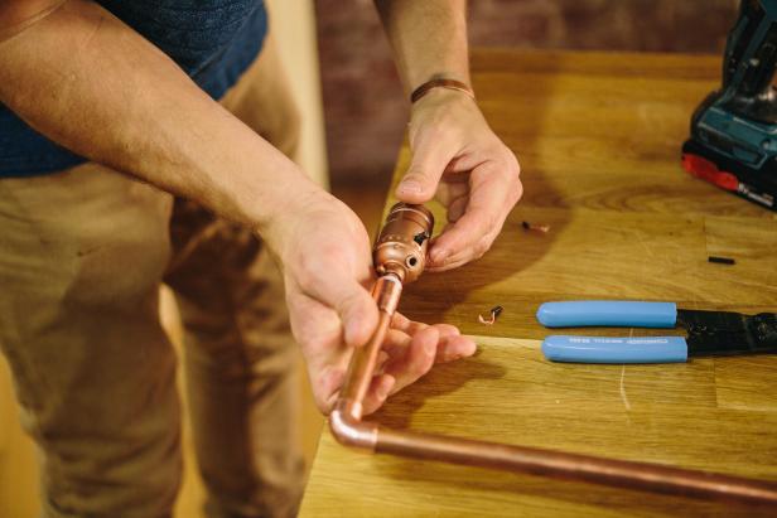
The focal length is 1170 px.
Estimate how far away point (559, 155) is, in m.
1.112
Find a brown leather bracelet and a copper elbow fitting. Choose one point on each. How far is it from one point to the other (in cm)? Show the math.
Brown leather bracelet: at (440, 85), depth: about 104.6 cm
Copper elbow fitting: at (352, 426), depth: about 81.9 cm
Difference across the image: about 28.3 cm
Depth difference = 104.6 - 81.9 = 22.7 cm
Distance = sqrt(difference across the image^2 + depth difference^2) = sqrt(28.3^2 + 22.7^2) = 36.3 cm
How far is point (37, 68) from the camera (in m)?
0.885
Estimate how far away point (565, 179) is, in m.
1.082
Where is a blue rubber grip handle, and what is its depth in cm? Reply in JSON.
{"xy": [614, 349], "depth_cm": 89.8}
